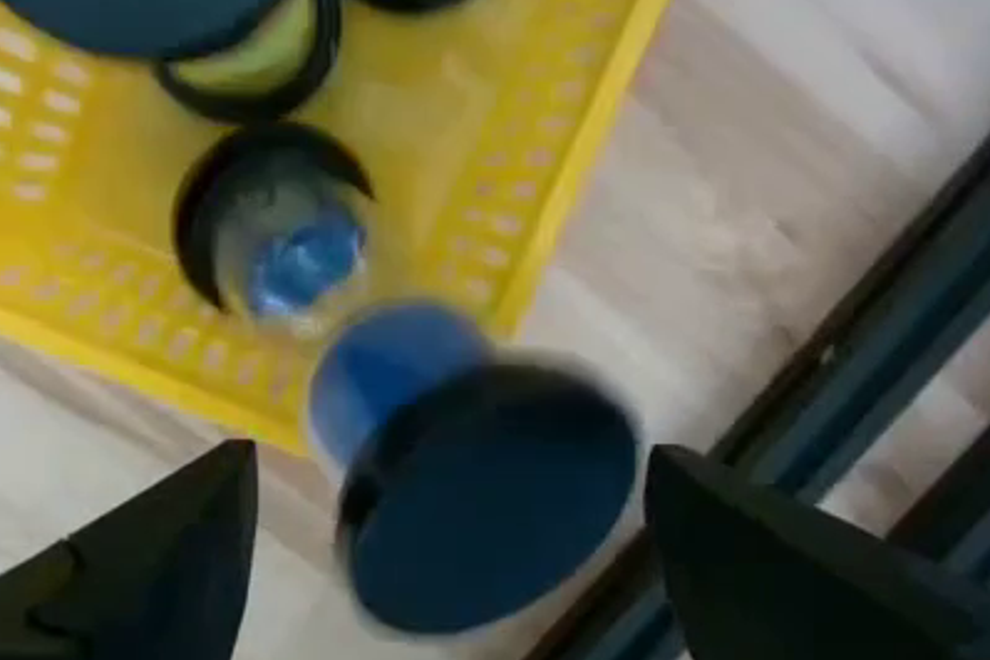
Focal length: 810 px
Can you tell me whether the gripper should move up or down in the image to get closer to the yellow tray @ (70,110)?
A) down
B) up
B
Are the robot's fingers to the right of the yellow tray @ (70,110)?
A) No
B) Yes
B
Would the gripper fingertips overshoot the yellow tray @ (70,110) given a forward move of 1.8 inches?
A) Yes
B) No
B
